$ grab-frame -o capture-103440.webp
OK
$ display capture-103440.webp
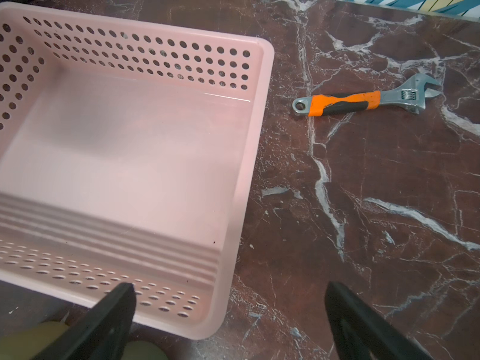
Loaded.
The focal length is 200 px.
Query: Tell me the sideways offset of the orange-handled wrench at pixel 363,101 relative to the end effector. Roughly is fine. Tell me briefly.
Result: About 18 cm to the right, I think.
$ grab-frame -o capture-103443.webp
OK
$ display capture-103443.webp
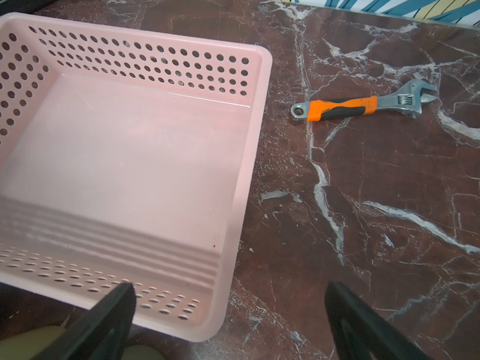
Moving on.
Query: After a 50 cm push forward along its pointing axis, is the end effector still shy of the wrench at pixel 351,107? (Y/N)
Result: N.
